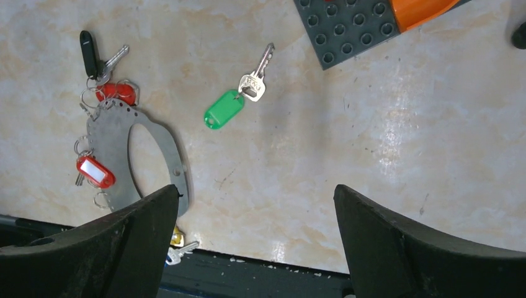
Please state how far the red-tagged key at column 90, row 167 has to travel left/right, up/down and forward/back, in directions relative to the camera, to get to the green tag at column 227, row 107. Report lengths in millimetres.

169 mm to the right; 62 mm up; 55 mm back

Is the width of the green tag smaller than 10 mm? Answer yes or no.

no

